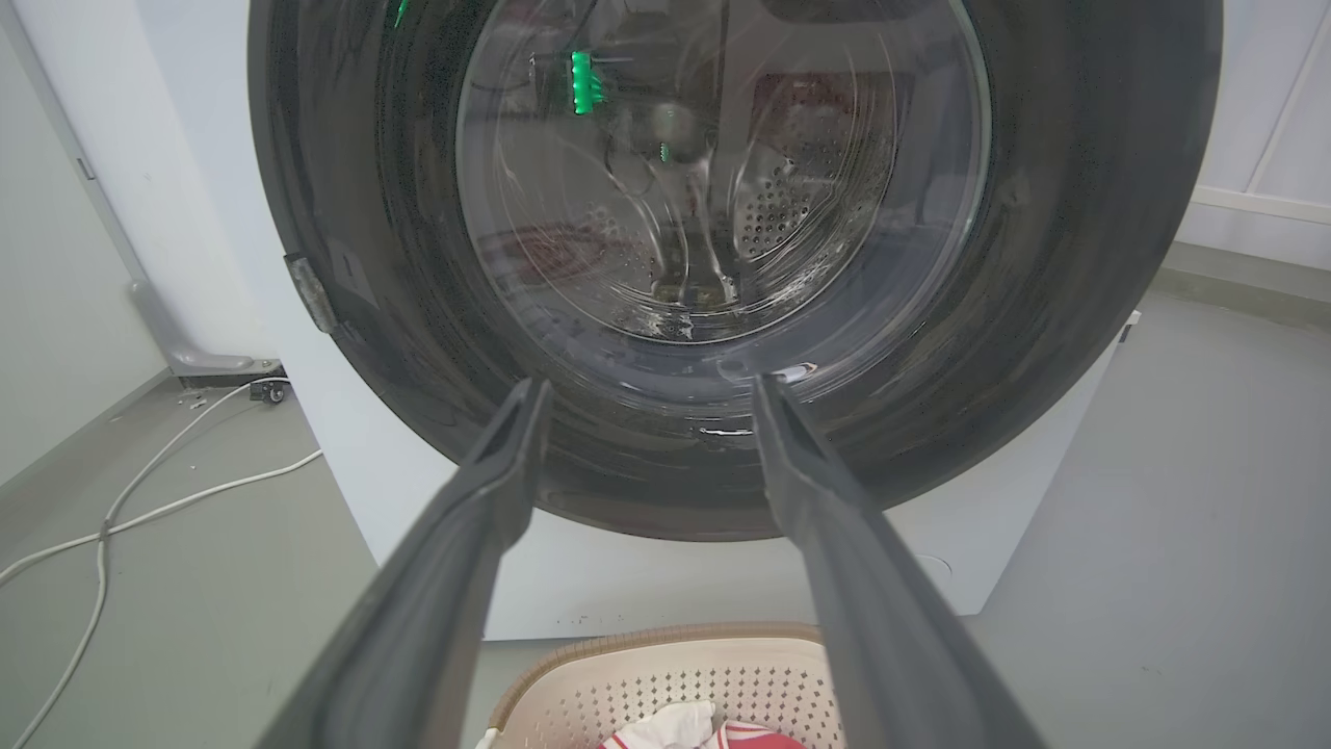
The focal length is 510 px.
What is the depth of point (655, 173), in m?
0.334
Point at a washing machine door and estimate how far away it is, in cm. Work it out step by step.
Position in the image: (1081, 239)
Edge pixels: (296, 270), (1155, 270)
Size in the image = 1155 − 296 = 859 px
True size ≈ 47.8 cm
Depth = focal length × true size / size in the image = 510 × 47.8 / 859 = 28.4 cm
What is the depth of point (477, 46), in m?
0.272
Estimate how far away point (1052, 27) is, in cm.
23.1
